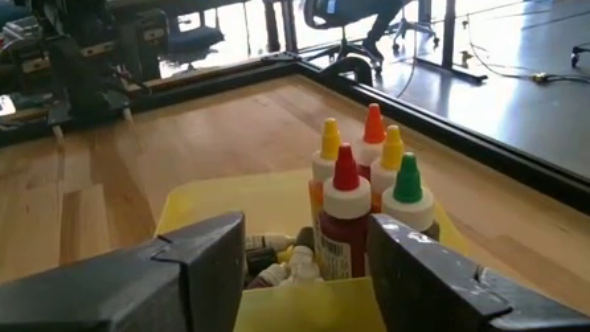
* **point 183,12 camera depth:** 1.057 meters
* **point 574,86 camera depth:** 2.765 meters
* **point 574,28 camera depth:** 3.872 meters
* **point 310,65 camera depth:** 0.770 meters
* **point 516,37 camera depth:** 3.827 meters
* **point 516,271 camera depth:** 0.315 meters
